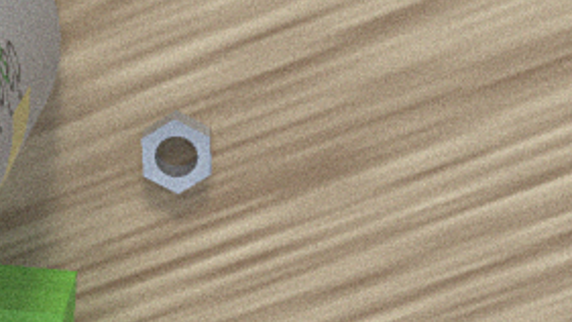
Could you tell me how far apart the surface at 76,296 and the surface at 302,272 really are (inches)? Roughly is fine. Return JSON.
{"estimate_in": 2}
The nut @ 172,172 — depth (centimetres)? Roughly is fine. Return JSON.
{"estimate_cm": 24}
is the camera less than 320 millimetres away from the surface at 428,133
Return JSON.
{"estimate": true}
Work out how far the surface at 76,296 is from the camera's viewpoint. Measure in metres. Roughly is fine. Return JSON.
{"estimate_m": 0.26}
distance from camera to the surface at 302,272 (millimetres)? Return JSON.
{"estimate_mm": 256}
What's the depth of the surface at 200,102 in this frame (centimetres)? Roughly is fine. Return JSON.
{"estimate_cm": 24}
